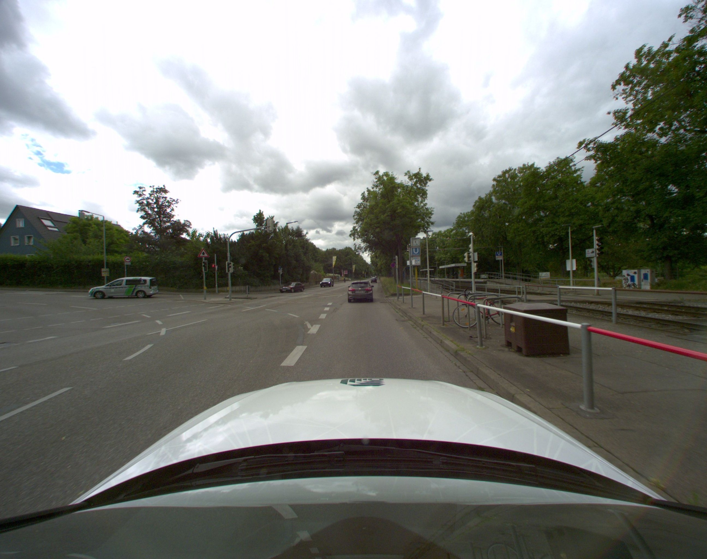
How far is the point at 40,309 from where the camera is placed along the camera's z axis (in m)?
15.8

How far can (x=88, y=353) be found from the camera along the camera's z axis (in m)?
6.17

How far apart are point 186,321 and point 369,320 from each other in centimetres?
758

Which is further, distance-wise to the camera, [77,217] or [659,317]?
[77,217]

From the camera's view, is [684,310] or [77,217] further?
[77,217]

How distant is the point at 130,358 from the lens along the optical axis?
5.51 meters

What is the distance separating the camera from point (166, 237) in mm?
29558

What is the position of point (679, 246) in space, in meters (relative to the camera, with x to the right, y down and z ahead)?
(20.97, -2.05, 17.28)

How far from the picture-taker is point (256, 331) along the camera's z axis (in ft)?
26.8

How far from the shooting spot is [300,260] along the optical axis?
4879 cm

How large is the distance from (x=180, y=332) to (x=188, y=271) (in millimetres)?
25523

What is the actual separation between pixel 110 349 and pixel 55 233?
51483 millimetres

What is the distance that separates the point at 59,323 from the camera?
11457 millimetres

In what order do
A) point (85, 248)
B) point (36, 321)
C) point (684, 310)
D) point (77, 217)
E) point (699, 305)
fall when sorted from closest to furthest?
point (684, 310) → point (699, 305) → point (36, 321) → point (85, 248) → point (77, 217)

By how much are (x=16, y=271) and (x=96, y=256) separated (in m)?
7.19

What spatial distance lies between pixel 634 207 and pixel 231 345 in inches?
1006

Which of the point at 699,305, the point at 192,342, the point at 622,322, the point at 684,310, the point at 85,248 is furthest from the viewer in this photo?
the point at 85,248

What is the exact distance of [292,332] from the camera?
26.2 feet

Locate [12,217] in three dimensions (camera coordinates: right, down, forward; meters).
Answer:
(-49.30, -8.50, 37.69)

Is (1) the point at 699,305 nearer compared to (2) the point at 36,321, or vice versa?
(1) the point at 699,305

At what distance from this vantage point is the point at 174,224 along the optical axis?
3073 centimetres

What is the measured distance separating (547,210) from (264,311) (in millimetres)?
27152

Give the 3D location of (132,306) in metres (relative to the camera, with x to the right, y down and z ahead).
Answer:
(-15.02, 1.85, 17.58)
